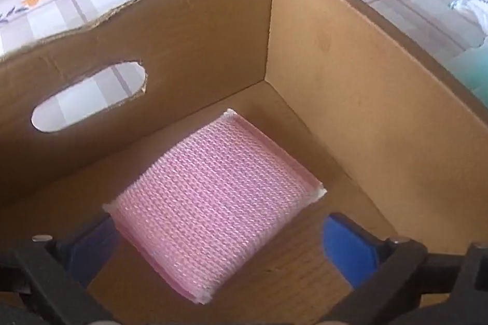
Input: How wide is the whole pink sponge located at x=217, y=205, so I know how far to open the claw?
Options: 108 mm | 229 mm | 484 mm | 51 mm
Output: 108 mm
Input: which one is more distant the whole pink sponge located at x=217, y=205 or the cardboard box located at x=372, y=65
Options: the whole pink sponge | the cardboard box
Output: the whole pink sponge
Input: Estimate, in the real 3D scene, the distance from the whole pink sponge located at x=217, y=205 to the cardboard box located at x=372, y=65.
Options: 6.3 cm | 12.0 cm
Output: 12.0 cm
